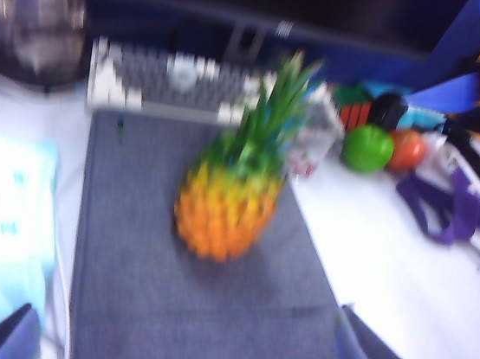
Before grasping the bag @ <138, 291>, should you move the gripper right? No.
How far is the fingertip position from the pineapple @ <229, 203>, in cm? About 27.7cm.
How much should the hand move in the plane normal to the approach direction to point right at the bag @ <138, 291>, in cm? Left 7.2cm; down 21.2cm.
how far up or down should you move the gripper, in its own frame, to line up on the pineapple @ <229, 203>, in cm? Down 14.3cm.
